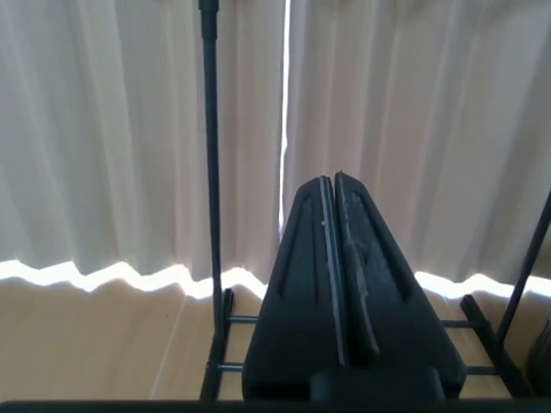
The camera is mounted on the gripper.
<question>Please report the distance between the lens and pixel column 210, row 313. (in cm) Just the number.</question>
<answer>106.6</answer>
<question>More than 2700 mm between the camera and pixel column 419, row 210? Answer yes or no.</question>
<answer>No</answer>
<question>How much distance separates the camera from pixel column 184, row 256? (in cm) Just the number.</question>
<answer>119.8</answer>
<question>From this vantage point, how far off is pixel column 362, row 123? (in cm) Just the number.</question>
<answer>96.7</answer>
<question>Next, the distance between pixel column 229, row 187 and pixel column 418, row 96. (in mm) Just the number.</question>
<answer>575</answer>
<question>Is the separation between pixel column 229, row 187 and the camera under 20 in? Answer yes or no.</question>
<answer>No</answer>
